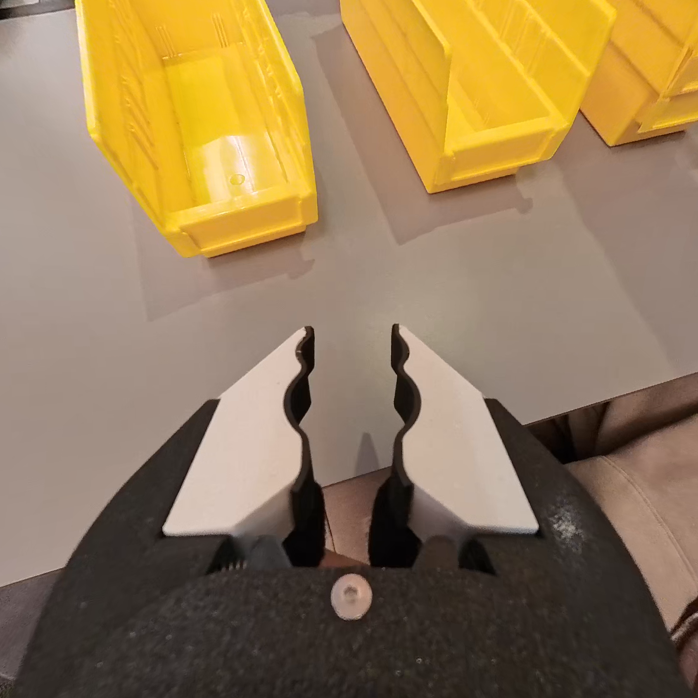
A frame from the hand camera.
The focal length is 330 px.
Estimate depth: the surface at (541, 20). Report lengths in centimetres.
23.9 centimetres
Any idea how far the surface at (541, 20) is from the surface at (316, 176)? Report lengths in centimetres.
18.7 centimetres
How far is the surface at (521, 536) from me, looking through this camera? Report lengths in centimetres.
5.9 centimetres
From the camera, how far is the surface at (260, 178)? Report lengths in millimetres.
295 millimetres
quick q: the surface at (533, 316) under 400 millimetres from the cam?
Yes
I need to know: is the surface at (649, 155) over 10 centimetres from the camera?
Yes
